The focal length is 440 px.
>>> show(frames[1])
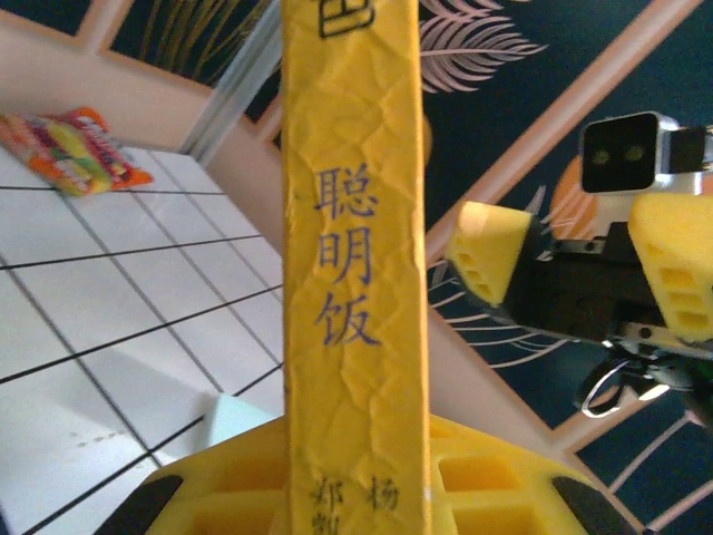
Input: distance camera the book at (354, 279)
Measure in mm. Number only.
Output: 51
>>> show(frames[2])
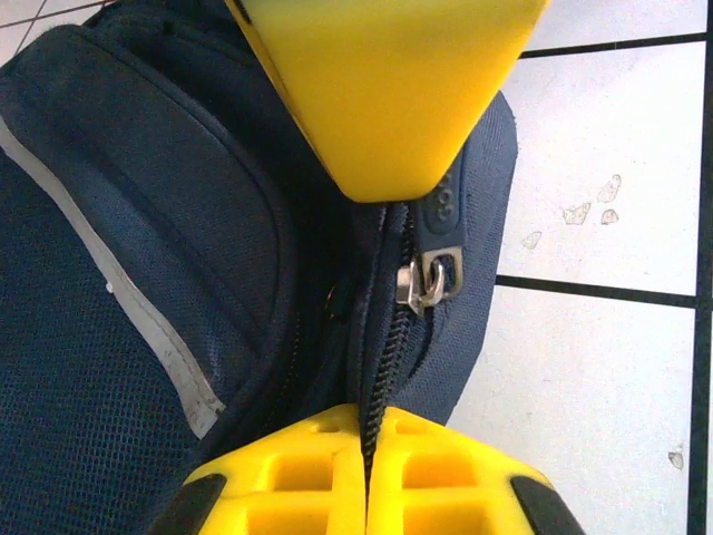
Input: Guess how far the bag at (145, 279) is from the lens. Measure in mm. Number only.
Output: 121
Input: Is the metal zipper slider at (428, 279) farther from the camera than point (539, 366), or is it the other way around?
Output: point (539, 366)
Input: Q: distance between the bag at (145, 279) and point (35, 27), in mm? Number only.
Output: 424
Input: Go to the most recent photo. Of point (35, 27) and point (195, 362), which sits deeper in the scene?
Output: point (35, 27)
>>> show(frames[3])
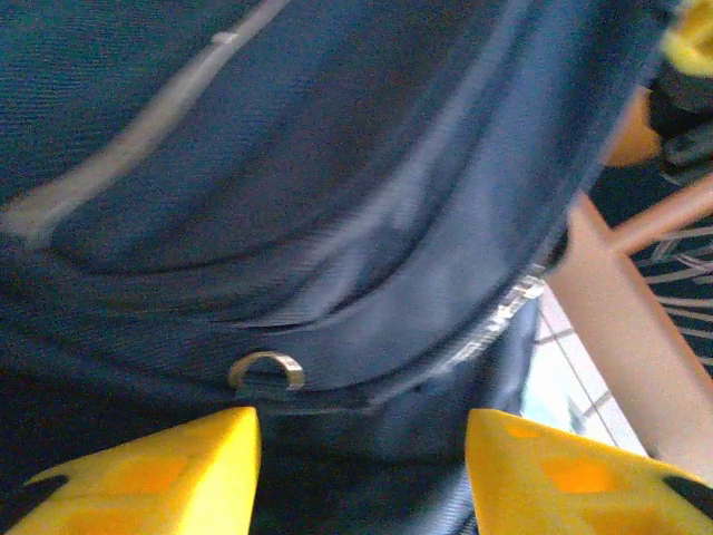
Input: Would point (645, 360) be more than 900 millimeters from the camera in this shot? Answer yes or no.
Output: No.
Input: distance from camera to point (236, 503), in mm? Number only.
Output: 78
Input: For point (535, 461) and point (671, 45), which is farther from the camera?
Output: point (671, 45)
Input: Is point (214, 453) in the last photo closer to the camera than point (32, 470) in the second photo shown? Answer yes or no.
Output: Yes.
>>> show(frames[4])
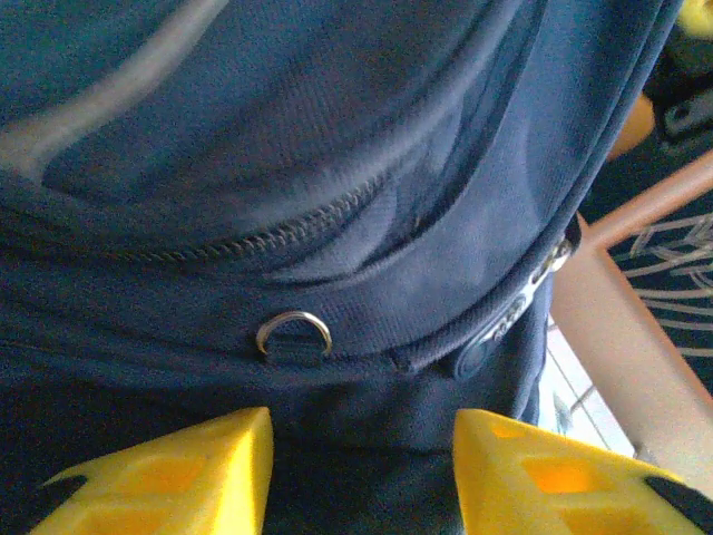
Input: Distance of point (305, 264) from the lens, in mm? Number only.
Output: 83
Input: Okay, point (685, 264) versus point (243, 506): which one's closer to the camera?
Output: point (243, 506)
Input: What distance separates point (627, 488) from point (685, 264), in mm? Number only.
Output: 714
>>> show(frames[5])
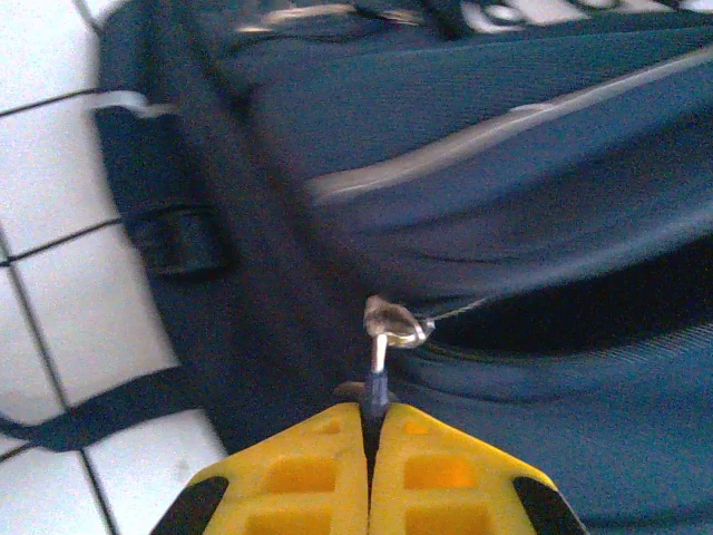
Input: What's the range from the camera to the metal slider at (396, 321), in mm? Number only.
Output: 92
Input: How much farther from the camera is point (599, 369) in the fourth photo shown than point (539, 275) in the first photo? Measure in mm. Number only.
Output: 422
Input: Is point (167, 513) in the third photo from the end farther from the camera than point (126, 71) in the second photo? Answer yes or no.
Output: No.
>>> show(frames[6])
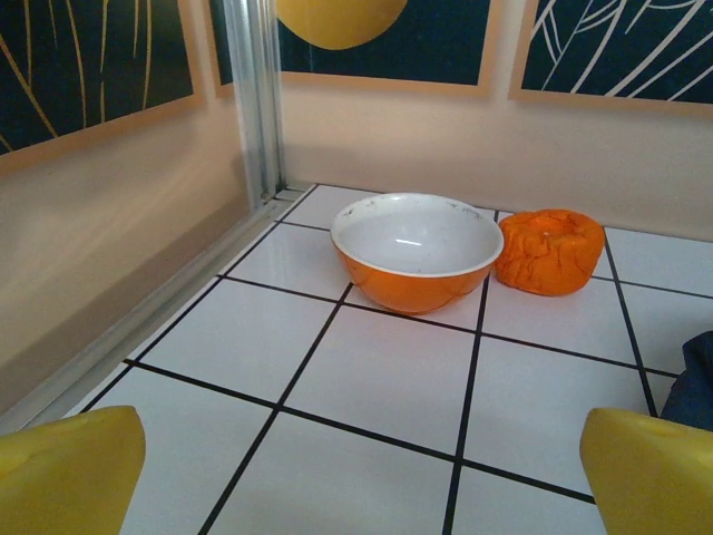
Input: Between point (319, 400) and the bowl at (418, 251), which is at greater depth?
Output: bowl at (418, 251)
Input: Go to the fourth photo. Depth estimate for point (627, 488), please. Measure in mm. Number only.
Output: 61
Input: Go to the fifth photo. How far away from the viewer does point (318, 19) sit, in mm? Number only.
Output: 237
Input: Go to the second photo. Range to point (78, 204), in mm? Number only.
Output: 143
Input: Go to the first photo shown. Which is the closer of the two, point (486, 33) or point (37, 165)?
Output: point (37, 165)
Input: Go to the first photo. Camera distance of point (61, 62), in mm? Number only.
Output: 523
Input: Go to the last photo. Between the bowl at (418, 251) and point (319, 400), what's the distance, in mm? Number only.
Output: 141
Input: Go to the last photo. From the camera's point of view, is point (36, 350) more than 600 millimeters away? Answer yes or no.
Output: No.
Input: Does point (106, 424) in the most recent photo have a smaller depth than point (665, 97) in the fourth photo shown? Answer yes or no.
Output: Yes.
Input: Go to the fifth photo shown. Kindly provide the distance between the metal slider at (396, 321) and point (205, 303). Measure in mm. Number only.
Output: 161
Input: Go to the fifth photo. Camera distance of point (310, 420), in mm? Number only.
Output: 83
